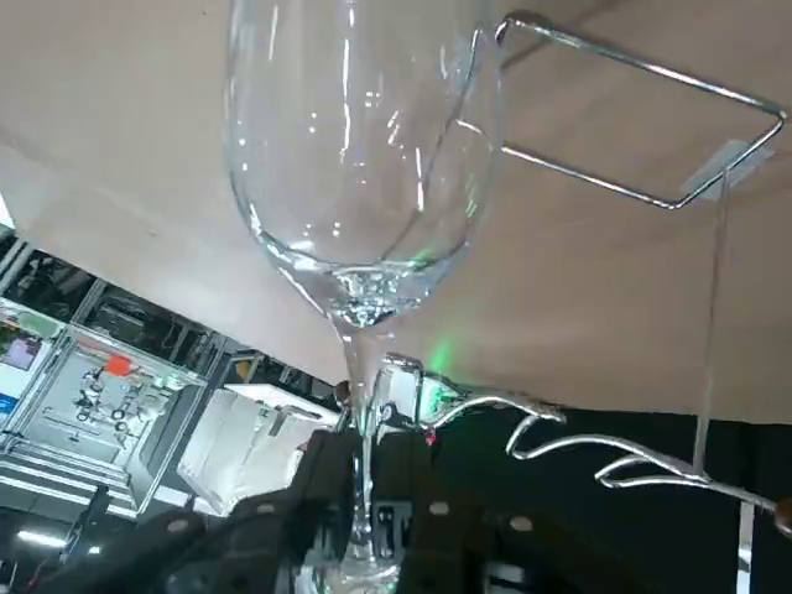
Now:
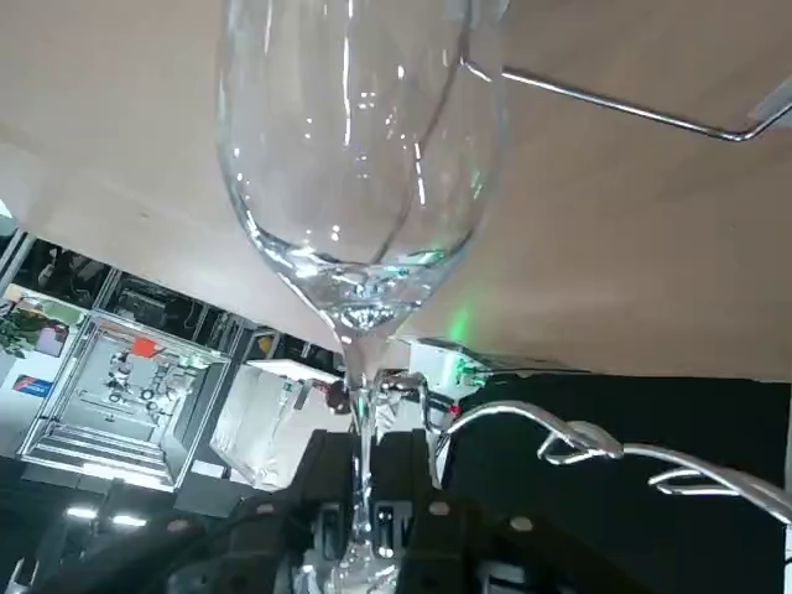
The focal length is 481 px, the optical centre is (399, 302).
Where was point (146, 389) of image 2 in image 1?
[117, 408]
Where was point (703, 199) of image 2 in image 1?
[648, 253]
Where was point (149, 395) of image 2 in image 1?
[119, 415]
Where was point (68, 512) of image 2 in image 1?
[19, 535]
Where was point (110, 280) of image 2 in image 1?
[92, 294]
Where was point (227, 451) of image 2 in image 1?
[194, 477]
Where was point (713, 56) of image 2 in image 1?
[647, 144]
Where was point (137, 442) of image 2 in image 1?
[101, 463]
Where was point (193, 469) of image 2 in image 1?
[156, 495]
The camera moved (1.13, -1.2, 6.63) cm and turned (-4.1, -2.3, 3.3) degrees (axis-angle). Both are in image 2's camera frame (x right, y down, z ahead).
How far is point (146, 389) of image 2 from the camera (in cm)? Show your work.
In image 1: (117, 408)
Lens distortion: small
Without the rotation = (117, 408) rotated by (4.1, 2.3, -3.3) degrees = (151, 385)
Disparity in x = 151 − 146 = 5 px, too small to triangulate
Depth by eye ≈ 511.1 cm
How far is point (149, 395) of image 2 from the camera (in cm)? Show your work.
In image 1: (119, 415)
Lens distortion: small
Without the rotation = (119, 415) rotated by (4.1, 2.3, -3.3) degrees = (154, 392)
Disparity in x = 154 − 149 = 5 px, too small to triangulate
Depth by eye ≈ 512.5 cm
